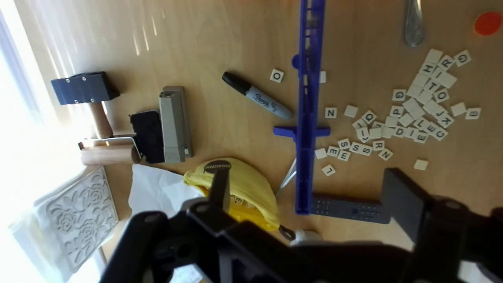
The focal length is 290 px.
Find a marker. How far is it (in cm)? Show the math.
Pixel: (265, 103)
Edges: (223, 73), (290, 118)
Span in pixels = √((290 − 223)² + (118 − 73)²) = 81 px
Physical span ≈ 13.7 cm
Distance = focal length × physical span ÷ span in pixels = 290 × 13.7 ÷ 81 = 49.0 cm
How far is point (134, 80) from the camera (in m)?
0.52
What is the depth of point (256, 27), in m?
0.46
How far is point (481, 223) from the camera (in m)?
0.11
